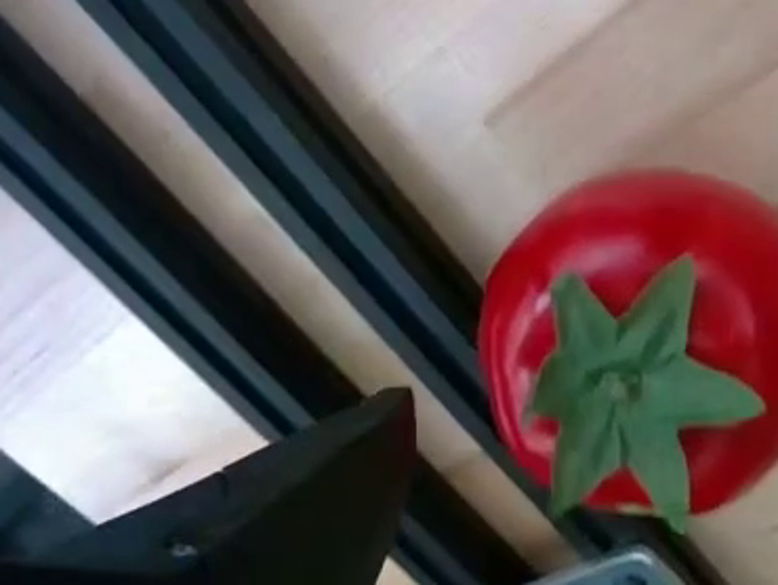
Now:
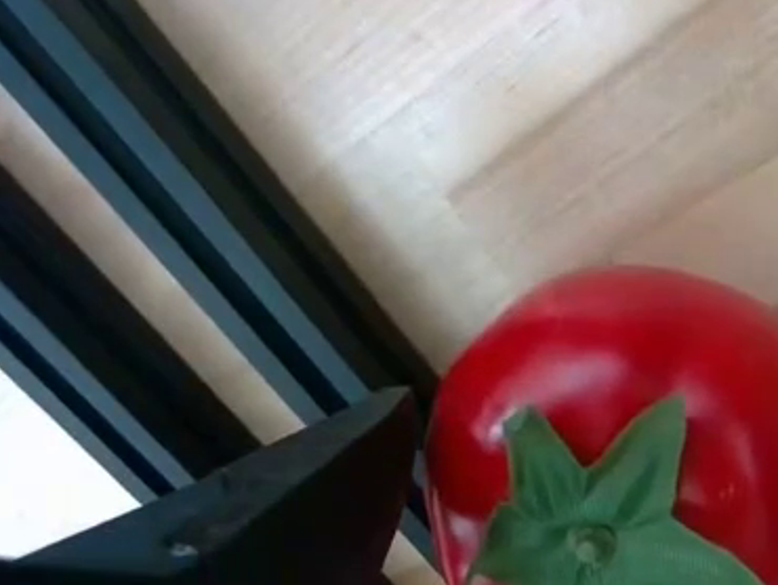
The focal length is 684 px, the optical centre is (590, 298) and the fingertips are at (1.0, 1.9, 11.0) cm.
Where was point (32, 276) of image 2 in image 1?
[131, 206]
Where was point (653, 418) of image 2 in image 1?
[669, 281]
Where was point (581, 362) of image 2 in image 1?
[609, 243]
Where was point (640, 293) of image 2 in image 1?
[654, 188]
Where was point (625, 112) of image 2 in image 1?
[637, 40]
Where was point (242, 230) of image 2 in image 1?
[312, 155]
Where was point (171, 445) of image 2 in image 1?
[255, 351]
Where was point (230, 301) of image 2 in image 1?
[304, 219]
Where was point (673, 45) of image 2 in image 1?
out of view
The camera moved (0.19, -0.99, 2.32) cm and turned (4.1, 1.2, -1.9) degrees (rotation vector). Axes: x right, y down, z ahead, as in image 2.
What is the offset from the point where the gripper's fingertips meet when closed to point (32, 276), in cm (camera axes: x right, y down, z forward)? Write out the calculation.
Match in image 1: (131, 206)
Lens distortion: small
Corrected for the turn = (131, 206) rotated by (-4.1, -1.2, 1.9) degrees = (116, 239)
Disparity in x = 116 − 32 = 84 px
Pixels from centre = 116 − 590 = -474 px
Depth = (focal length × move right − pixels from centre × move ahead) ÷ disparity = (684 × 0.19 − (-474) × 2.32) ÷ 84 = (129.96 − (-1099.68)) ÷ 84 = 1229.64 ÷ 84 = 14.6 cm
Right of the camera ≈ -12.1 cm
Down from the camera ≈ -0.5 cm
Offset = (right, down, depth) − fingertips = (-12.1, -0.5, 14.6) − (1.0, 1.9, 11.0) = (-13.1, -2.4, 3.6) cm
Between the fingers? no
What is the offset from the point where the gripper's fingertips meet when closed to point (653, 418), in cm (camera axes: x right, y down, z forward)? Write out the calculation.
Match in image 1: (669, 281)
Lens distortion: small
Corrected for the turn = (669, 281) rotated by (-4.1, -1.2, 1.9) degrees = (654, 332)
Disparity in y = 332 − 418 = -86 px
Pixels from centre = 332 − 298 = 34 px
Depth = (focal length × move down − pixels from centre × move ahead) ÷ disparity = (684 × (-0.99) − 34 × 2.32) ÷ (-86) = (-677.16 − 78.88) ÷ (-86) = -756.04 ÷ (-86) = 8.8 cm
Right of the camera = (x − centre x) × depth ÷ focal length = (653 − 590) × 8.8 ÷ 684 = 0.8 cm
Down from the camera = (y − centre y) × depth ÷ focal length = (418 − 298) × 8.8 ÷ 684 = 1.5 cm
Offset = (right, down, depth) − fingertips = (0.8, 1.5, 8.8) − (1.0, 1.9, 11.0) = (-0.2, -0.4, -2.2) cm
Between the fingers? maybe
